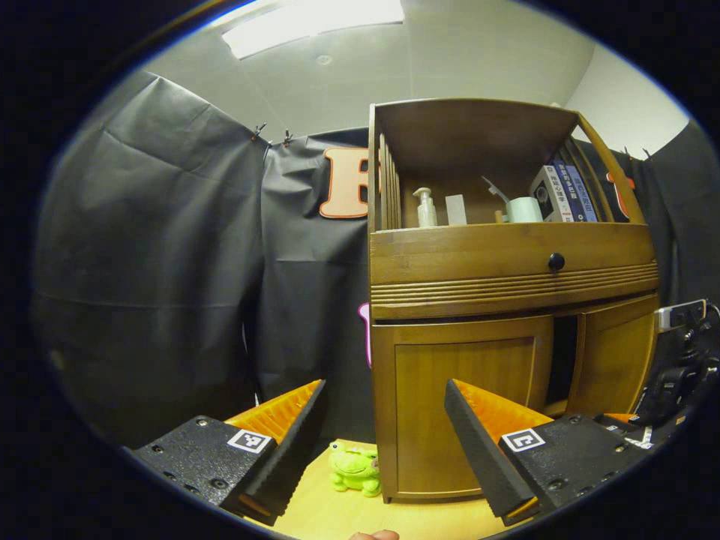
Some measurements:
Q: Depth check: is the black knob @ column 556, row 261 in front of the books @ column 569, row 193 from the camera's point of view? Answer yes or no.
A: Yes.
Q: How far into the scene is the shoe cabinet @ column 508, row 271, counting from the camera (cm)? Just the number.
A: 28.3
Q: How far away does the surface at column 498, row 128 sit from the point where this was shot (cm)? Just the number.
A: 49.1
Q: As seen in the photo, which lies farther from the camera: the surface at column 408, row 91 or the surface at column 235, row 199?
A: surface at column 408, row 91
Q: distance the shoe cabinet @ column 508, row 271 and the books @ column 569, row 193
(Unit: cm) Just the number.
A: 42.3
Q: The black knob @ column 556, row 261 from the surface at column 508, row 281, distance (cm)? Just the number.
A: 8.3
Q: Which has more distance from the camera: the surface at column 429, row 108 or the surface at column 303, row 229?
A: surface at column 303, row 229
